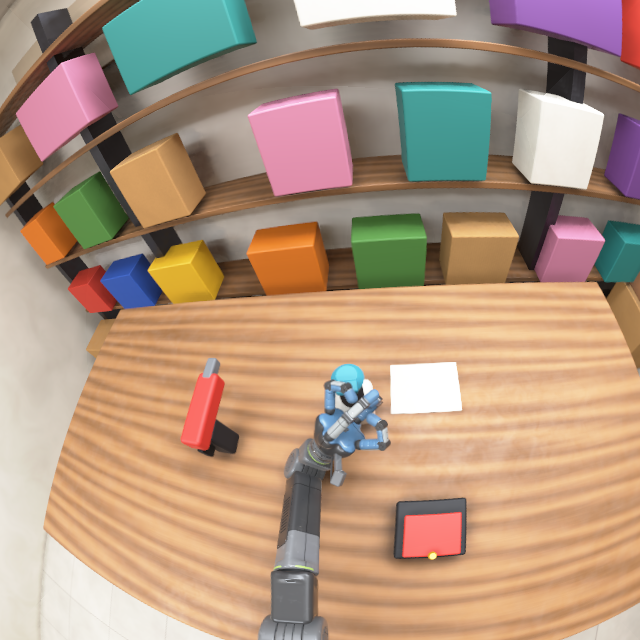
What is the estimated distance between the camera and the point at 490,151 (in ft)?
3.459

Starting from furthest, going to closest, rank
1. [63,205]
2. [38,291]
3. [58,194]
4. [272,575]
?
[38,291] → [58,194] → [63,205] → [272,575]

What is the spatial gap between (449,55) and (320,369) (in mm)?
1262

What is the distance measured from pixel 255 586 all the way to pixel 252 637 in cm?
14.0

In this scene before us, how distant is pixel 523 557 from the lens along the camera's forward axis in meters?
0.374

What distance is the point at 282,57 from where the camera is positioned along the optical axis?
624 mm

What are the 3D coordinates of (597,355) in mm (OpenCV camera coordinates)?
(792, 101, 585)

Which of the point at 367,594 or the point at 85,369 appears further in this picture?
the point at 85,369

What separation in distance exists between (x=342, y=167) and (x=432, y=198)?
0.658 m

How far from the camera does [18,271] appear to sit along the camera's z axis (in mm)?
1334

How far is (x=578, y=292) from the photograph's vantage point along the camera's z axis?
719 mm

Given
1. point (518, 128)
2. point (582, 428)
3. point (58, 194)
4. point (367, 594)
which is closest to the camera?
point (367, 594)

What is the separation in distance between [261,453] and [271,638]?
17.30 inches

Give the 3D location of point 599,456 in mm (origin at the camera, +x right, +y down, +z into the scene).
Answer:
(675, 329, 437)

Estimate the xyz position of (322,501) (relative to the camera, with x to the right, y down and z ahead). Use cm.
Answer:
(0.5, 39.2, 56.3)

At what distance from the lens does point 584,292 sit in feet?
2.339

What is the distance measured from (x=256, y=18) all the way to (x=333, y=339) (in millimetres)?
1249

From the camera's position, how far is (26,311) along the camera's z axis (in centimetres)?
141.6

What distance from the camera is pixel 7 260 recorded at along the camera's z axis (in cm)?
122.9

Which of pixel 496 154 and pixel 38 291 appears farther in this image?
pixel 38 291

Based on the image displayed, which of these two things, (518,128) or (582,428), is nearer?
(582,428)

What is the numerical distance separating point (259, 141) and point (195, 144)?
60.5 centimetres

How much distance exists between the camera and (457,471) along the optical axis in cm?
53.8
